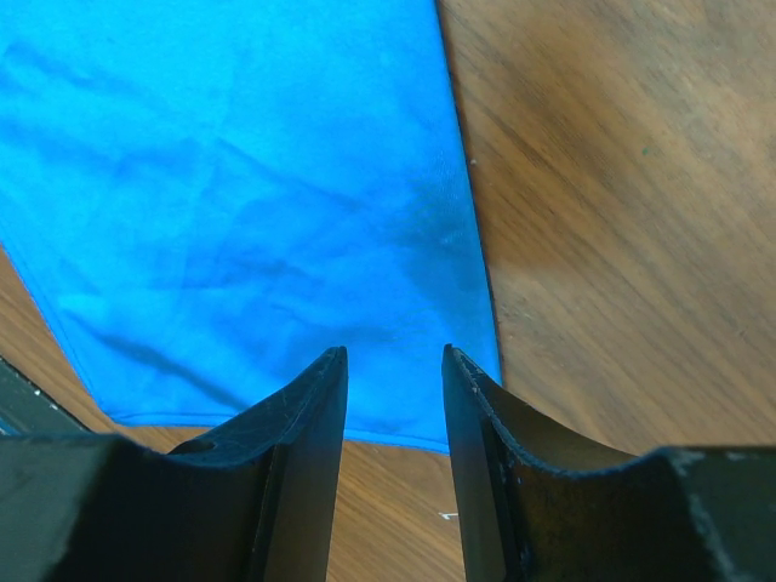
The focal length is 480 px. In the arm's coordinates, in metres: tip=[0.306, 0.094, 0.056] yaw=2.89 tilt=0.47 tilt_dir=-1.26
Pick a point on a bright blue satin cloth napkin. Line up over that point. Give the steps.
Bright blue satin cloth napkin: pixel (235, 197)
Going straight down, the gripper lands at: (424, 291)
Offset right in the image ≈ -0.079 m
Offset up in the image ≈ 0.032 m
Image right, in the arm's axes = (cos(yaw), sin(yaw)) = (cos(2.89), sin(2.89)) = (-0.969, 0.249)
Image up, in the arm's axes = (-sin(yaw), cos(yaw)) = (-0.249, -0.969)
Move = offset right × image right + offset up × image up = -0.079 × (-0.969, 0.249) + 0.032 × (-0.249, -0.969) = (0.069, -0.051) m
Goal = tip + move = (0.306, 0.094) + (0.069, -0.051) = (0.375, 0.043) m
Distance to move = √(0.069² + (-0.051)²) = 0.086 m
Lined up before the move (within 0.02 m)? 0.086 ≥ 0.02, so no
